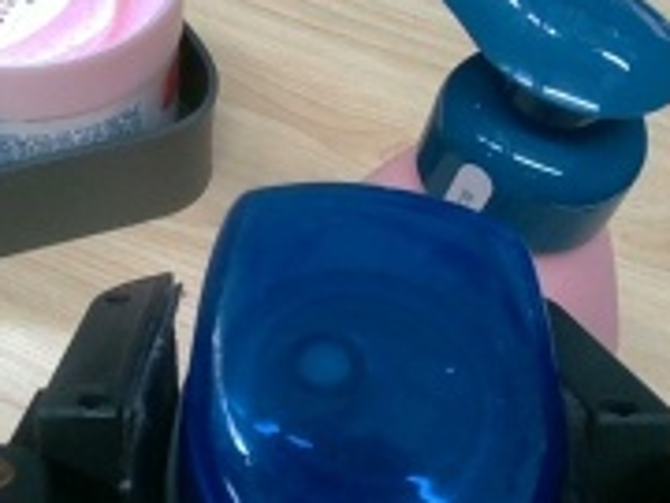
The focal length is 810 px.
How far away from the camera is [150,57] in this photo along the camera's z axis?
239 mm

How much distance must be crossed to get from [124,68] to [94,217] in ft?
0.186

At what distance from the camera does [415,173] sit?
0.533 ft

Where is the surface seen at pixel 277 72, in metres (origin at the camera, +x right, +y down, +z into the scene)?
(-0.025, -0.073, 0.335)

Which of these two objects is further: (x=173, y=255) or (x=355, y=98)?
(x=355, y=98)

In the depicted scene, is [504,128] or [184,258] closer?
[504,128]

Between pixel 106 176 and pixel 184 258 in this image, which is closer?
pixel 106 176

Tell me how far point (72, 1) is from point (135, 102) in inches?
1.32

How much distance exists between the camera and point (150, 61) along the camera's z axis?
240 mm

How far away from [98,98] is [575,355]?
179mm

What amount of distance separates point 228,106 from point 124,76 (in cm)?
8.8

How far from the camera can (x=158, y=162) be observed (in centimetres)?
25.9

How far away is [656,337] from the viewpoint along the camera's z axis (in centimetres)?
28.8

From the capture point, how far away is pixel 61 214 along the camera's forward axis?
25.6cm

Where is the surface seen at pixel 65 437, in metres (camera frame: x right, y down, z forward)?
(-0.027, 0.018, 0.076)

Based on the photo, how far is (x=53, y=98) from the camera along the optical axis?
8.81 inches

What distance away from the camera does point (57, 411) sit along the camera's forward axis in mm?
76

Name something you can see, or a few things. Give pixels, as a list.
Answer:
- clamped blue-capped bottle [362,404]
